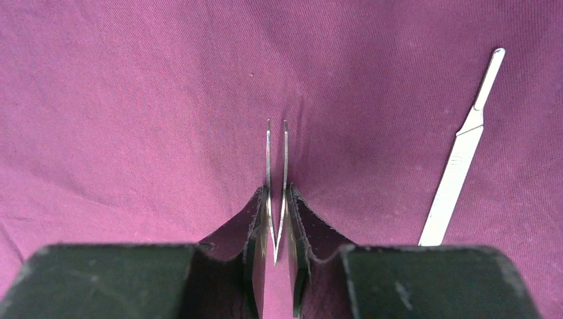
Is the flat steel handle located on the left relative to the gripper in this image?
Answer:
Nope.
